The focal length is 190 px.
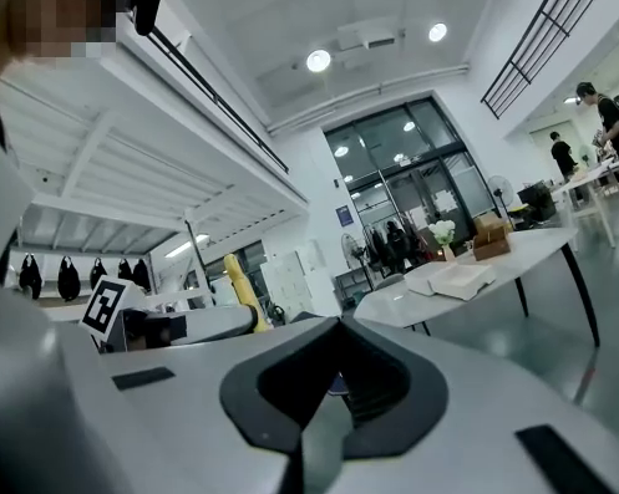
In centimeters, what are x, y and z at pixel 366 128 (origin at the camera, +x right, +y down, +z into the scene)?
(151.2, -329.2, 442.5)

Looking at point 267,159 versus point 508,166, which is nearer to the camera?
point 267,159

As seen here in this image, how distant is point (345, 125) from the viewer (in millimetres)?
4576

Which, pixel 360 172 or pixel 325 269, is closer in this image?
pixel 325 269

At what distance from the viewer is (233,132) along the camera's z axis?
1.754 m

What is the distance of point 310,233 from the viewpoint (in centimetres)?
439.5

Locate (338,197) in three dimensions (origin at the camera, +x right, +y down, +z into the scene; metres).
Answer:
(0.655, -1.167, 4.247)

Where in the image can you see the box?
(455, 278)

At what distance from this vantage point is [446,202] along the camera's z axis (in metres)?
3.762

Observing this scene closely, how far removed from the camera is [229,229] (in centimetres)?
450.4

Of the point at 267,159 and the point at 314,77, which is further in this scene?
the point at 314,77

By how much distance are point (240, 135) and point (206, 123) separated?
501mm

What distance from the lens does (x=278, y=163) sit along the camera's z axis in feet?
13.692

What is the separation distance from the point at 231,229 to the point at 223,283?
5.723 feet

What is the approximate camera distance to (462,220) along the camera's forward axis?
11.918 ft

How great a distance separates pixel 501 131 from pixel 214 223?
7.650 meters

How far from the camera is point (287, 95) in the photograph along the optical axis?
4295 millimetres

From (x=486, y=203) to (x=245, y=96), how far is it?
6.342m
